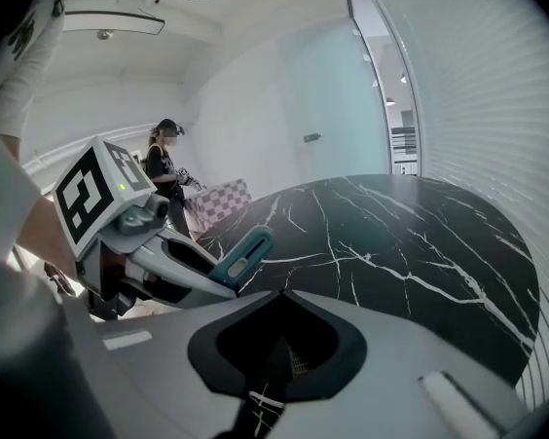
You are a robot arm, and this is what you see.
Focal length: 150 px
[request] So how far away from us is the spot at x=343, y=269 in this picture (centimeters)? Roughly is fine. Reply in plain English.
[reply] I'd say 18 cm.
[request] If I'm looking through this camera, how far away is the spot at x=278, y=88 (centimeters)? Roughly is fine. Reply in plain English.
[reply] I'd estimate 142 cm.
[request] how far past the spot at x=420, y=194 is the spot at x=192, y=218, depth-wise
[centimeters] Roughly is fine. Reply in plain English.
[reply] Roughly 121 cm farther from the camera.
